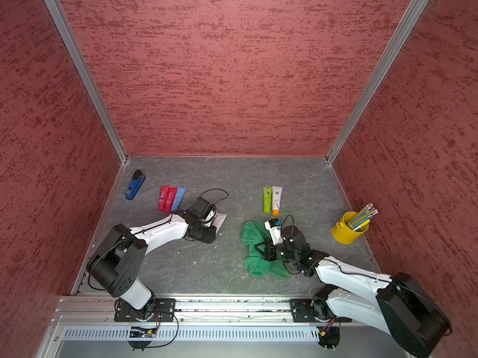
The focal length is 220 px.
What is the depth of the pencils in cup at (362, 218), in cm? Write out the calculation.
Endpoints: (351, 228), (374, 207)
Actual size ≈ 11.6 cm
Apparent size = √((374 − 351)² + (228 − 207)²) = 31 px
Depth = focal length × actual size / apparent size = 220 × 11.6 / 31 = 82.3 cm
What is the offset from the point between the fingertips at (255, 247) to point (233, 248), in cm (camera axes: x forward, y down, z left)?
3.2, 1.5, 8.5
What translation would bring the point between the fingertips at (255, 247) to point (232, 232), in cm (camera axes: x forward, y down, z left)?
7.6, -3.8, 8.5
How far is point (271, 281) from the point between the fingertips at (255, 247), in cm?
13.5
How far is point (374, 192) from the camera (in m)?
0.933
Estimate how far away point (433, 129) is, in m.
0.679
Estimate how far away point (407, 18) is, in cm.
73.6
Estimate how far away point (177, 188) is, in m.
1.088
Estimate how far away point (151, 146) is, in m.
1.221
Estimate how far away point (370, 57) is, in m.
0.852
